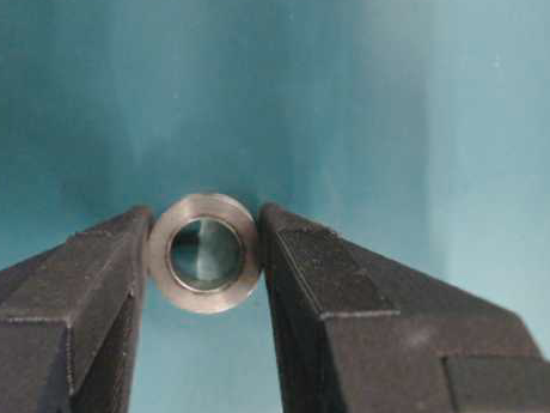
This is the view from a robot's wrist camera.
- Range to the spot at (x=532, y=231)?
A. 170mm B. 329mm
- A
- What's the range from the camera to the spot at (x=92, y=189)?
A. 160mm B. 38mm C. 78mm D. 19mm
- A
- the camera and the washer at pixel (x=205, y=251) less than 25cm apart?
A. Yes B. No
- A
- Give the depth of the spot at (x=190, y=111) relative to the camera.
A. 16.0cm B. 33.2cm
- A
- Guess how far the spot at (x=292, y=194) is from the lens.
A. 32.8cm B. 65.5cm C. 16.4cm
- C
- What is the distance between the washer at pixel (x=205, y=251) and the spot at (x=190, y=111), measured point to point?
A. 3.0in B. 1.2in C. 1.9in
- B
